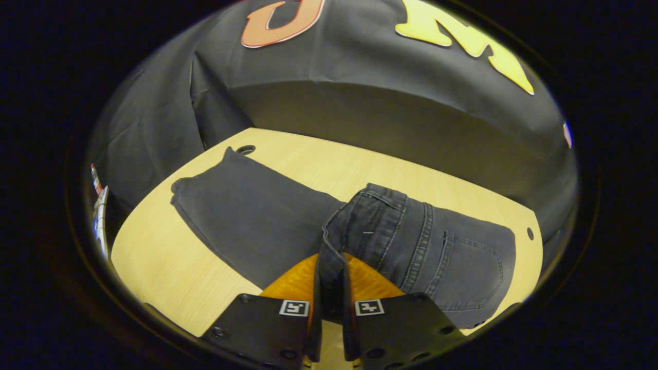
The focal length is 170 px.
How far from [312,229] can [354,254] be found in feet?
0.239

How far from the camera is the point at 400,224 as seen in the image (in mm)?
155

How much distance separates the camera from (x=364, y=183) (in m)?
0.308

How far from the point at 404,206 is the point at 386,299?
0.413ft

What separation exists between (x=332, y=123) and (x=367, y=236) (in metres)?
0.342

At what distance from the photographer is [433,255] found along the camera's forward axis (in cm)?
13.8

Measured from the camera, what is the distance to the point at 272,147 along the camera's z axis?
0.405m

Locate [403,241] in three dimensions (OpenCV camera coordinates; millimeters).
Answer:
(73, 59, 145)

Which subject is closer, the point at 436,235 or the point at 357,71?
the point at 436,235

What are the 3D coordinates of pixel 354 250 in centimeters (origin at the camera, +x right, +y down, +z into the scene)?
(2.3, 6.6, 14.7)

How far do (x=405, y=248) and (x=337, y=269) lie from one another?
71 millimetres

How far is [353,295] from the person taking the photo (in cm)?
7.8

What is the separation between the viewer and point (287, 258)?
171mm

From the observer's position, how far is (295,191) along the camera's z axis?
0.858 ft

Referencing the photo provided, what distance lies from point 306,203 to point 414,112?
0.297 metres

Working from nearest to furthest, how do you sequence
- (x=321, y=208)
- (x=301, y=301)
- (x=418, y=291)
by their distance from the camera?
1. (x=301, y=301)
2. (x=418, y=291)
3. (x=321, y=208)

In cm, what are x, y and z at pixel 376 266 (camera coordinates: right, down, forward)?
(4.2, 8.1, 13.2)

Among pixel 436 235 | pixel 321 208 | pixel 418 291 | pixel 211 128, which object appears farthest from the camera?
pixel 211 128

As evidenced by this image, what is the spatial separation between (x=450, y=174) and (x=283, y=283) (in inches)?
17.53

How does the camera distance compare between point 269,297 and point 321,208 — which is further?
point 321,208

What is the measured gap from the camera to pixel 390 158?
390 mm

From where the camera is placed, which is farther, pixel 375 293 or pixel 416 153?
pixel 416 153

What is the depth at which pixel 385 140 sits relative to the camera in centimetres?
36.6
